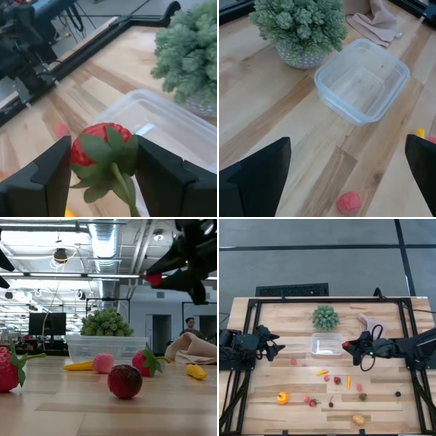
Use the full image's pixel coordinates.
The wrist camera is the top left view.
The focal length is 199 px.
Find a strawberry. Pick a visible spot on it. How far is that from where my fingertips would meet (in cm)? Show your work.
Where the fingertips would meet: at (102, 142), depth ≈ 10.9 cm
Strawberry: at (100, 144), depth ≈ 8.9 cm
Ahead = object depth − fingertip depth = 8.9 − 10.9 = -2.0 cm
Right of the fingertips ≈ -0.3 cm
Down from the fingertips ≈ -0.3 cm
Straight-line distance = √(ahead² + right² + down²) = √((-2.0)² + (-0.3)² + (-0.3)²) = 2.0 cm
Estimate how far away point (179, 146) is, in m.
0.271
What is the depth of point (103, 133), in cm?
9.3
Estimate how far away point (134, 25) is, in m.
0.633
